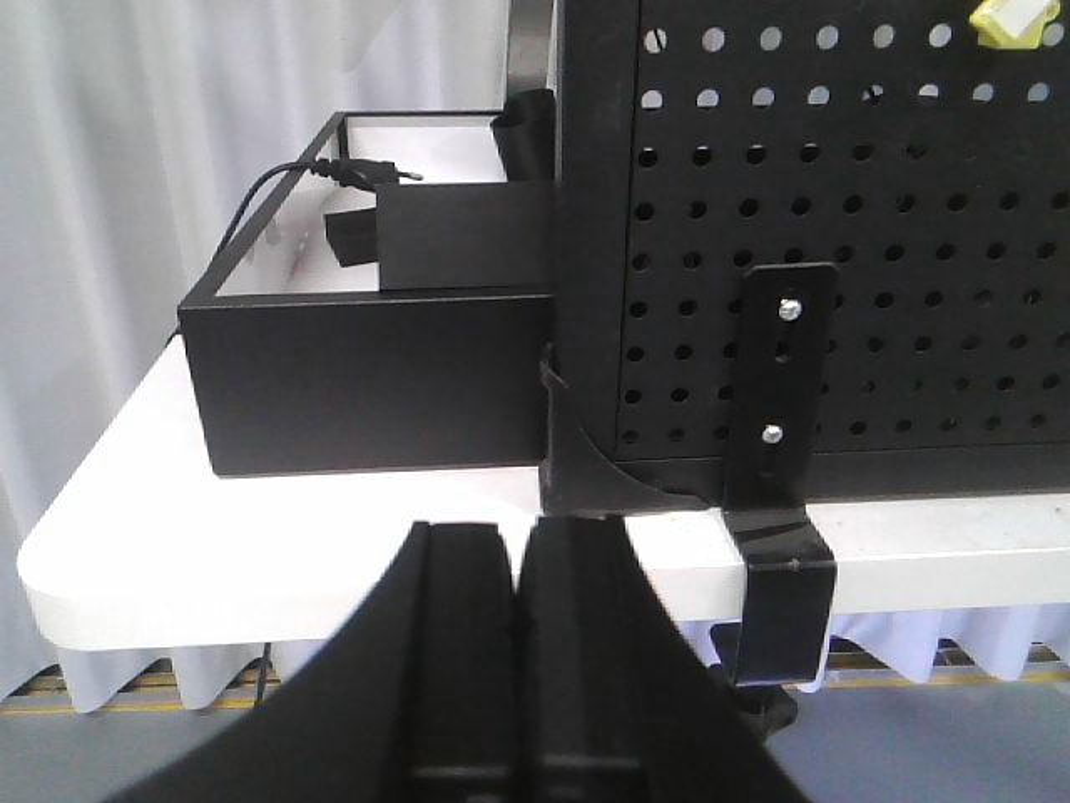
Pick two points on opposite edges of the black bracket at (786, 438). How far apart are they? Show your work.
Real size ~ 14.6 cm
Edges: (768, 684), (799, 265)
Size in the image = sqrt((799 - 768)**2 + (684 - 265)**2) = 420 px
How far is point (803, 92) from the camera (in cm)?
23.3
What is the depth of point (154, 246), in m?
1.004
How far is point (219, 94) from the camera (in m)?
0.913
